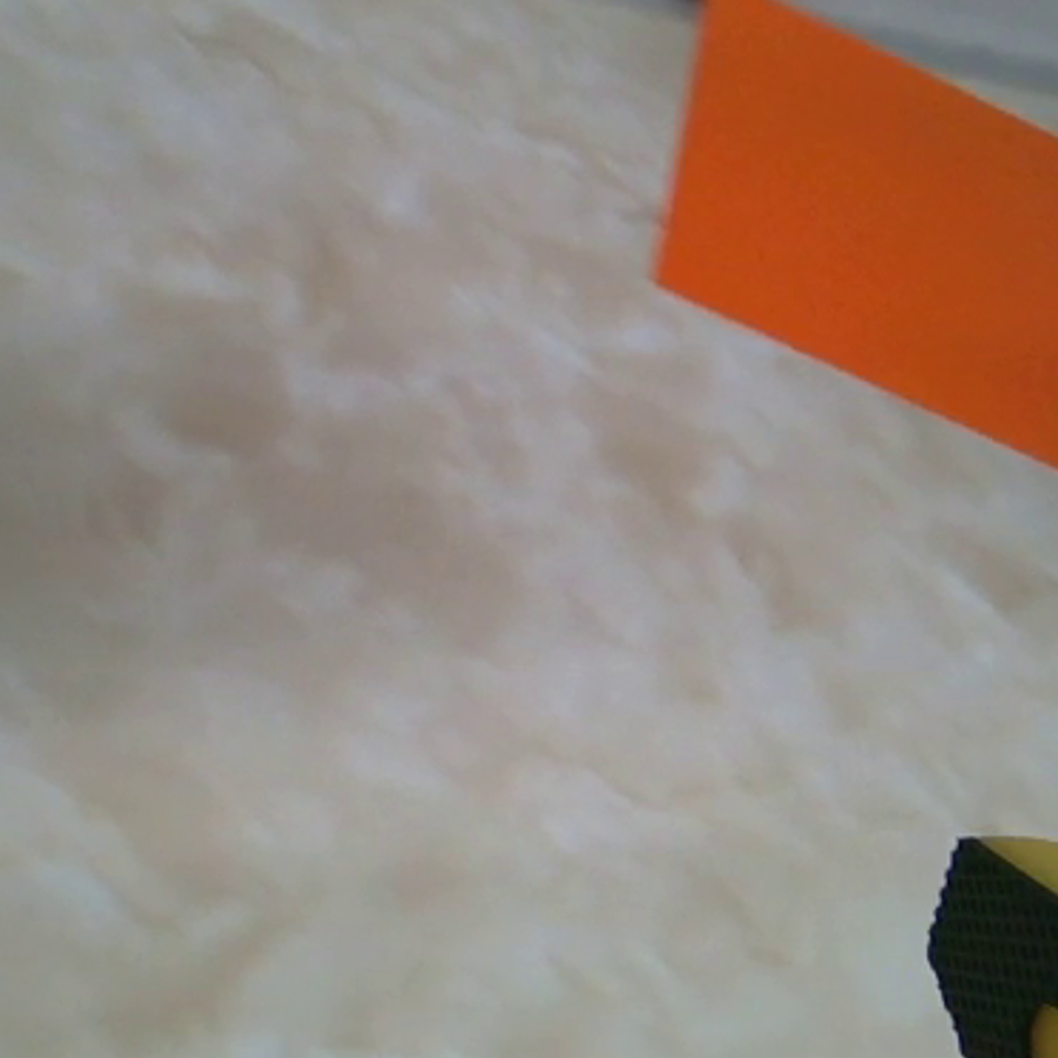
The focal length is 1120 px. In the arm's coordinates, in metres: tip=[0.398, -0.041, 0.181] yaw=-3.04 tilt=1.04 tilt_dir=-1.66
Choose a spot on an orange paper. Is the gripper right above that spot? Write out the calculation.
Orange paper: at (871, 217)
Where the gripper would land: (135, 1048)
Gap right in the image ≈ 0.246 m
Gap up in the image ≈ 0.297 m
Image right, in the arm's axes = (cos(yaw), sin(yaw)) = (cos(-3.04), sin(-3.04)) = (-0.995, -0.101)
Image up, in the arm's axes = (-sin(yaw), cos(yaw)) = (0.101, -0.995)
Move = gap right × image right + gap up × image up = 0.246 × (-0.995, -0.101) + 0.297 × (0.101, -0.995) = (-0.215, -0.320) m
Target = tip + move = (0.398, -0.041) + (-0.215, -0.320) = (0.183, -0.361) m
Length of the move = √((-0.215)² + (-0.320)²) = 0.386 m
Lined up (within 0.02 m)? 0.386 ≥ 0.02, so no
